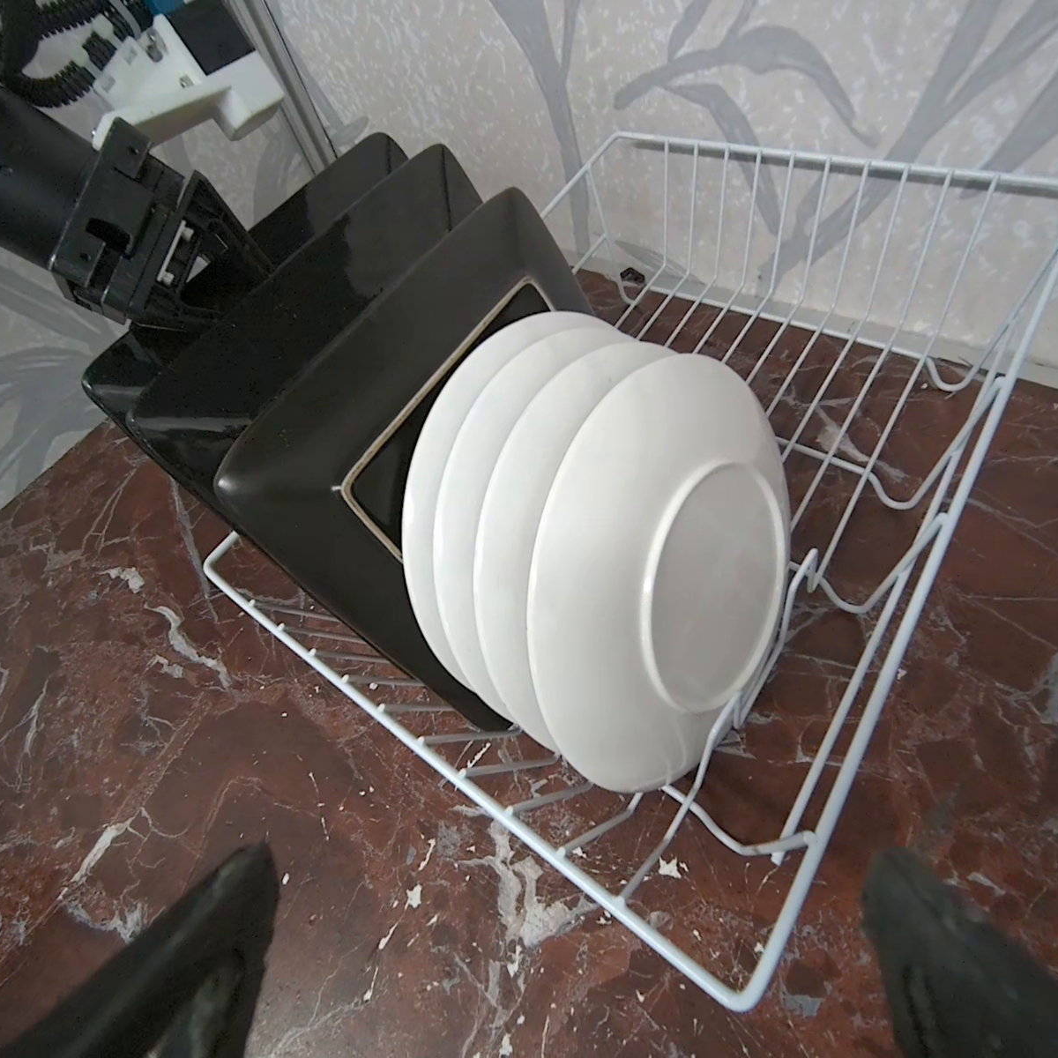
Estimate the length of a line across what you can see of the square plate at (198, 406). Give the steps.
True span ≈ 20.9 cm
Opposite edges: (166, 469), (441, 145)
Span in pixels = √((441 - 166)² + (469 - 145)²) = 425 px
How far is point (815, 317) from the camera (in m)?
0.508
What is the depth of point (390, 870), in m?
0.345
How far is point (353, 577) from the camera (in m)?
0.262
